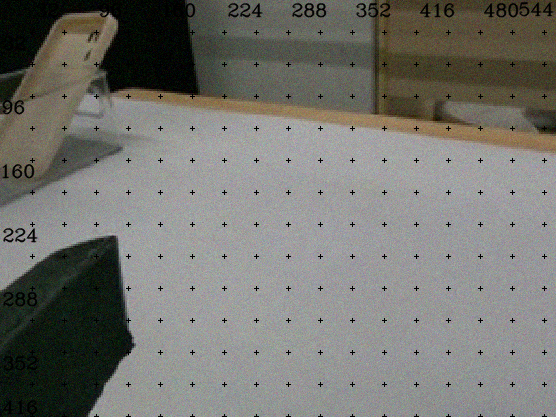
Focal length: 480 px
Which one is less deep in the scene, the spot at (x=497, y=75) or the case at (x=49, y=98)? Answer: the case at (x=49, y=98)
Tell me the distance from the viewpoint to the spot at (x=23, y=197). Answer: roughly 395 mm
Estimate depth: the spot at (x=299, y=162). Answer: roughly 406 mm
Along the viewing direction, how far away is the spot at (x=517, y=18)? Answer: roughly 1260 mm
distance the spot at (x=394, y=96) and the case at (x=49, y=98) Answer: roughly 1316 mm
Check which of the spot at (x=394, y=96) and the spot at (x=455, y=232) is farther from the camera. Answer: the spot at (x=394, y=96)
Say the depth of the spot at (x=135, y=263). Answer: roughly 295 mm
